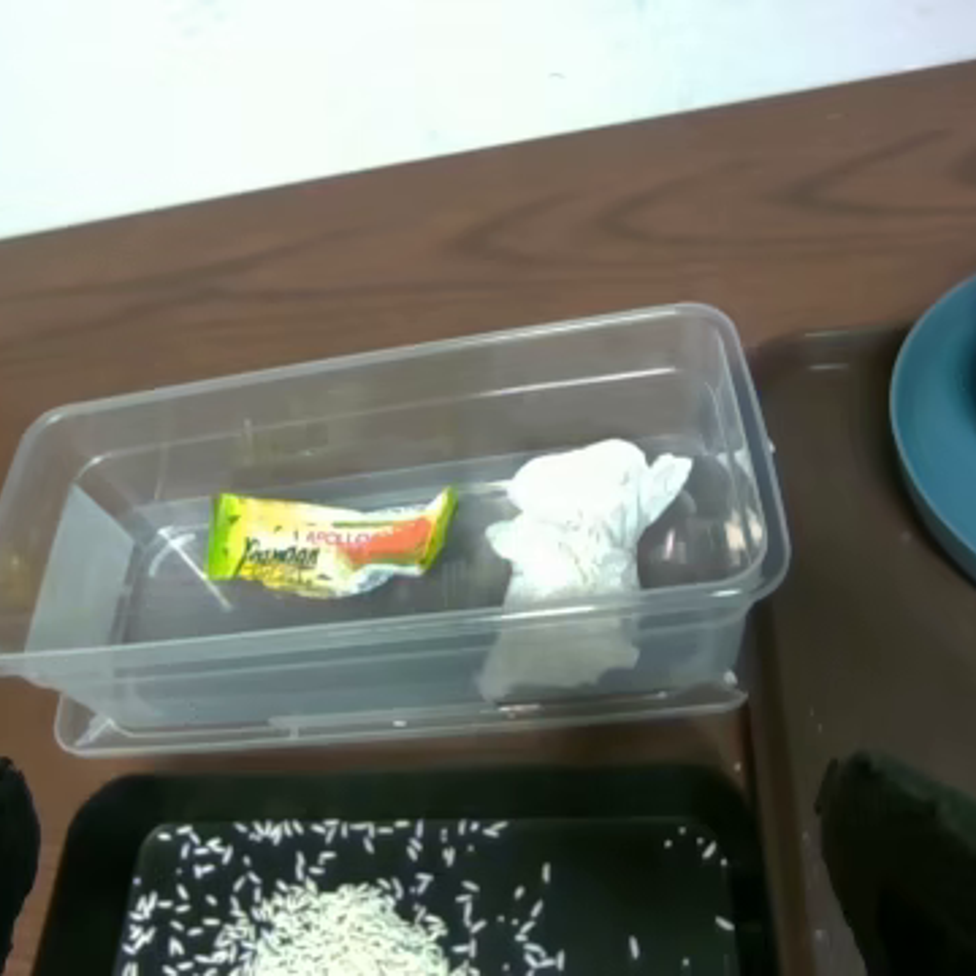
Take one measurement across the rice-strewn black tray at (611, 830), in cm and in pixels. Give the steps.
Real size: about 27.8 cm
Edges: (61, 871), (760, 871)
Size in the image = 760 - 61 = 699 px
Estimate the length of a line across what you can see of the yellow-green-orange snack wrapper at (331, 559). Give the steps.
Real size: about 4.5 cm
Edges: (330, 508), (332, 597)
Size in the image = sqrt((332 - 330)^2 + (597 - 508)^2) = 89 px
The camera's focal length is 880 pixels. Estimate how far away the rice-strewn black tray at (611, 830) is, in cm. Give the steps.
Depth = focal length * real size / size in the image = 880 * 27.8 / 699 = 35.0 cm
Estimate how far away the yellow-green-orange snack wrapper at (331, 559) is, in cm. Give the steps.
Depth = focal length * real size / size in the image = 880 * 4.5 / 89 = 44.5 cm
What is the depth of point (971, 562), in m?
0.350
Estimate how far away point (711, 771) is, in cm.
34.3
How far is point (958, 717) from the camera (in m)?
0.337
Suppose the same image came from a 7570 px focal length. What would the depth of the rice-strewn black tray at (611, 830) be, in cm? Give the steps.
Depth = focal length * real size / size in the image = 7570 * 27.8 / 699 = 301.1 cm
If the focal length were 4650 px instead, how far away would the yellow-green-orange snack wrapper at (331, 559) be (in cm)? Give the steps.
Depth = focal length * real size / size in the image = 4650 * 4.5 / 89 = 235.1 cm
